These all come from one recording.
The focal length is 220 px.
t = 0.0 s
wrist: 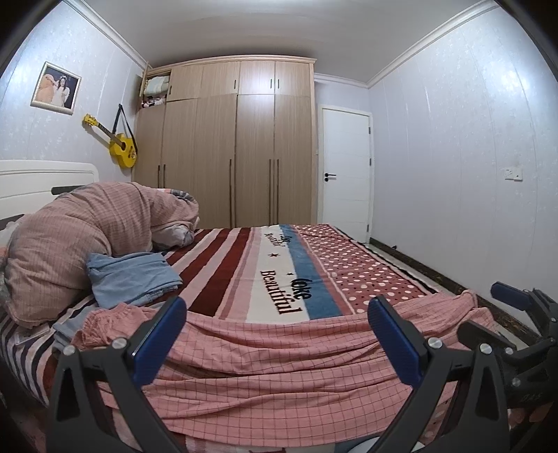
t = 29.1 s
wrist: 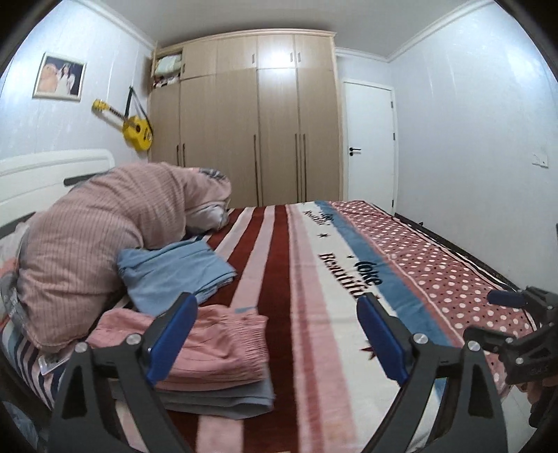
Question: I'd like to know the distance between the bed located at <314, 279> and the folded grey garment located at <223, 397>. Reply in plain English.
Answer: My estimate is 39.1 centimetres.

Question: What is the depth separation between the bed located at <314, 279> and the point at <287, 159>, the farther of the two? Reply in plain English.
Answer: Something like 154.5 centimetres.

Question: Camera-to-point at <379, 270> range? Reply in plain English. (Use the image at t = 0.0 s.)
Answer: 70.1 centimetres, roughly.

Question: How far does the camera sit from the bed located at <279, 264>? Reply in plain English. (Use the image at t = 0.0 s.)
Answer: I'd say 82.0 centimetres.

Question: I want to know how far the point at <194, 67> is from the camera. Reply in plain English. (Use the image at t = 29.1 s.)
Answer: The camera is 169.0 centimetres from the point at <194, 67>.

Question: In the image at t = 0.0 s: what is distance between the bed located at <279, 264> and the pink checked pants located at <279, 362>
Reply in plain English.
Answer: approx 53.2 centimetres

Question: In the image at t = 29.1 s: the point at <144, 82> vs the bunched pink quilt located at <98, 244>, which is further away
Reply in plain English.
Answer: Looks like the point at <144, 82>.

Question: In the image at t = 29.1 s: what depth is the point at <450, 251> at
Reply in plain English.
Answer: That's 61.2 centimetres.

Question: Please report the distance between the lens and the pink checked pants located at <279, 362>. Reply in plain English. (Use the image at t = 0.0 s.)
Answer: The depth is 29.4 centimetres.

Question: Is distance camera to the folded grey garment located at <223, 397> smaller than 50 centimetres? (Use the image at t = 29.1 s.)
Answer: Yep

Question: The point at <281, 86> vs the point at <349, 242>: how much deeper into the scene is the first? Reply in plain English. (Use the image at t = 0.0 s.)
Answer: Depth difference is 89.0 centimetres.

